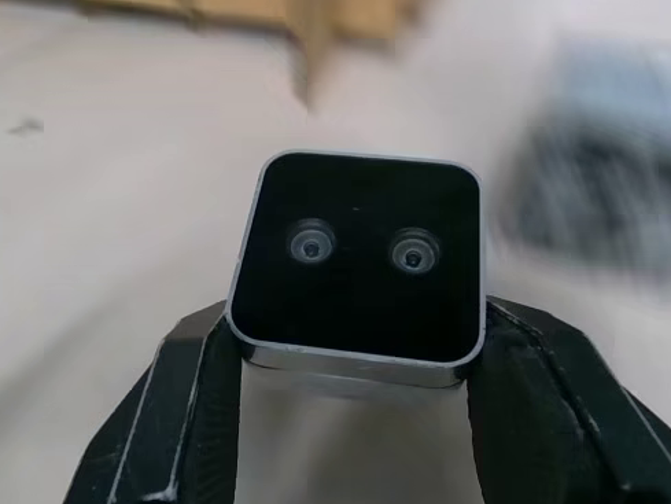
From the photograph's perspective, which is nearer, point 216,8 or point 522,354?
point 522,354

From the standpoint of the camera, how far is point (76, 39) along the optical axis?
0.190 m

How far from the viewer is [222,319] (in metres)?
0.089

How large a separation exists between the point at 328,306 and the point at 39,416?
71 millimetres

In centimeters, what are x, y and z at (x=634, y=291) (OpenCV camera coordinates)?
(6.7, 0.9, 12.5)

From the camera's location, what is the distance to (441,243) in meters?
0.094

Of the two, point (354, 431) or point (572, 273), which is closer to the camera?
point (354, 431)

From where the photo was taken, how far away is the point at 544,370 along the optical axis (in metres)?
0.071

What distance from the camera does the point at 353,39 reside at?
181 millimetres

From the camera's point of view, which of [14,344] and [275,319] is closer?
[275,319]

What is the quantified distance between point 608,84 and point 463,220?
98 mm

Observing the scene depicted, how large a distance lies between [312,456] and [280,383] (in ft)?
0.048

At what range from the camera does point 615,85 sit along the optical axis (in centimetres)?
16.4

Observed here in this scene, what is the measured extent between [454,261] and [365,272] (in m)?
0.015

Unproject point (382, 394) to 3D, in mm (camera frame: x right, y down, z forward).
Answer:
(8, 26, 98)

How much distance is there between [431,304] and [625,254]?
0.068 metres

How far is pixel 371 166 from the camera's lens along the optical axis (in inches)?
4.03

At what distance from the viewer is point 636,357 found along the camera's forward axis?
0.115 meters

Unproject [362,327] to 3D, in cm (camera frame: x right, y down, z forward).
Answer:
(0.4, 1.2, 8.7)

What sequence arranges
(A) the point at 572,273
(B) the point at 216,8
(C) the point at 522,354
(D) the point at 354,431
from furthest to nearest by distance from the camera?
(B) the point at 216,8 → (A) the point at 572,273 → (D) the point at 354,431 → (C) the point at 522,354

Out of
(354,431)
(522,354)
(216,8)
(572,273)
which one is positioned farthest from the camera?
(216,8)

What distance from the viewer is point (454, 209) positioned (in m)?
0.097

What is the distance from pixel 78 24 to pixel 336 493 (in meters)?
0.186
